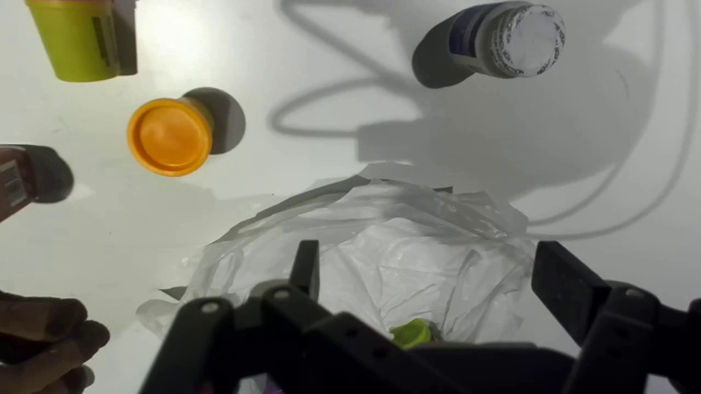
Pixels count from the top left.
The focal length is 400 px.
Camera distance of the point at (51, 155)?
Roughly 304 mm.
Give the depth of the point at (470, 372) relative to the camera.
Roughly 87 mm.
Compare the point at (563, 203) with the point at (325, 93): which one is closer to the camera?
The point at (325, 93).
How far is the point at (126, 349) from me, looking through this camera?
Roughly 382 mm.
